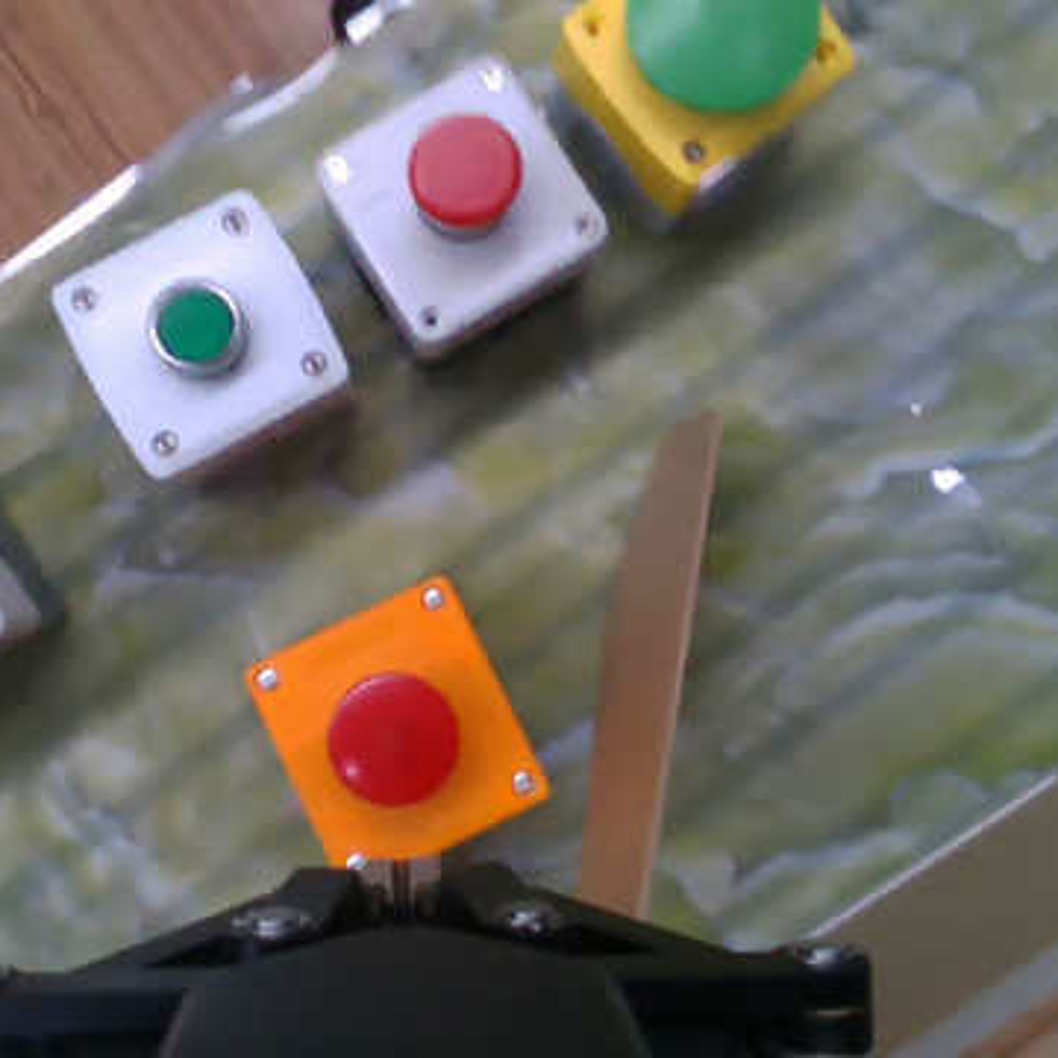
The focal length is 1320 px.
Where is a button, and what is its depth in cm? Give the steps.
Location: (395, 733)
Edge pixels: (327, 740), (459, 740)
Apparent size = 459 - 327 = 132 px
Real size ≈ 3.9 cm
Depth = focal length * real size / apparent size = 1320 * 3.9 / 132 = 39.0 cm
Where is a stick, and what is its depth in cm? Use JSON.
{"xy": [642, 706], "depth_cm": 39.8}
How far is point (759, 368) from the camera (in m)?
0.49
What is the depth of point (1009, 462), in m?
0.48
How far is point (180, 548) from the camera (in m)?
0.48
